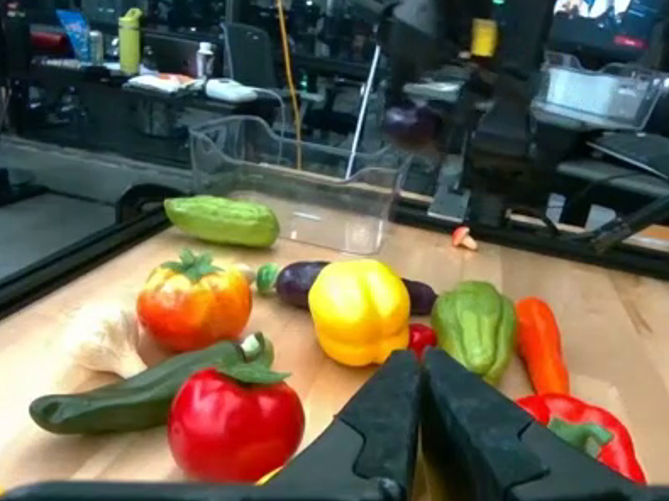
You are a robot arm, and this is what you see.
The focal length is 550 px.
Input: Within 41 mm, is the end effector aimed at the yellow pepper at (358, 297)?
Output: No
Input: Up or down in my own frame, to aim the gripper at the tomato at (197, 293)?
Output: Down
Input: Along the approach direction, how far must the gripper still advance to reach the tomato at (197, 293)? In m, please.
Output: Around 0.263 m
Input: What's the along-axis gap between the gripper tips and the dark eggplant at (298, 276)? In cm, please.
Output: Around 36.2 cm
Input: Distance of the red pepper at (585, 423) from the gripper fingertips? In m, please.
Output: Around 0.198 m
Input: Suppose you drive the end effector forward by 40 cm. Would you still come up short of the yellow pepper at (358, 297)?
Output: No
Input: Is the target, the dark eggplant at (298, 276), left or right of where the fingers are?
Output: Left
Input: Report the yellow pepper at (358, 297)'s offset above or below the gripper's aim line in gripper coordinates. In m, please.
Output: Down: 0.099 m
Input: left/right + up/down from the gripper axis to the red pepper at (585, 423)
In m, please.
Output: Right: 0.097 m, down: 0.108 m
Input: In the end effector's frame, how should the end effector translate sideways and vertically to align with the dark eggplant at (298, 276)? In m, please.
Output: Left: 0.074 m, down: 0.113 m
